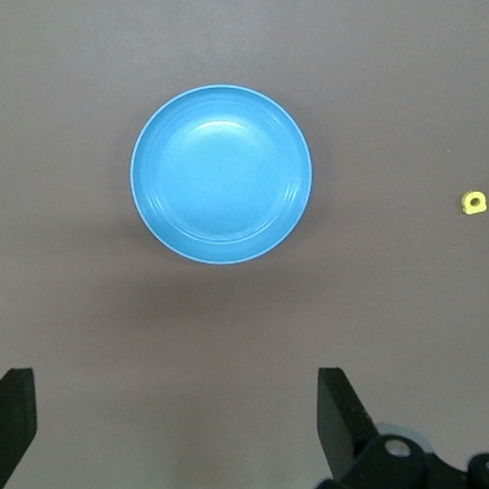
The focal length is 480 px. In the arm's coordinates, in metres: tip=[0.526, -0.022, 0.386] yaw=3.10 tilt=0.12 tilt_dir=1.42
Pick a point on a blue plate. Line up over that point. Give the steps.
Blue plate: at (222, 175)
Spot straight below the gripper: (203, 181)
Error right in the image: about 0.022 m
Error up in the image: about 0.008 m
Image right, in the arm's axes = (cos(yaw), sin(yaw)) = (cos(3.10), sin(3.10)) = (-0.999, 0.042)
Image up, in the arm's axes = (-sin(yaw), cos(yaw)) = (-0.042, -0.999)
Move = error right * image right + error up * image up = 0.022 * (-0.999, 0.042) + 0.008 * (-0.042, -0.999) = (-0.022, -0.007) m
Target = tip + move = (0.526, -0.022) + (-0.022, -0.007) = (0.504, -0.029) m
Distance to move = sqrt((-0.022)^2 + (-0.007)^2) = 0.023 m
Lined up to begin with (within 0.02 m)? 0.023 >= 0.02, so no
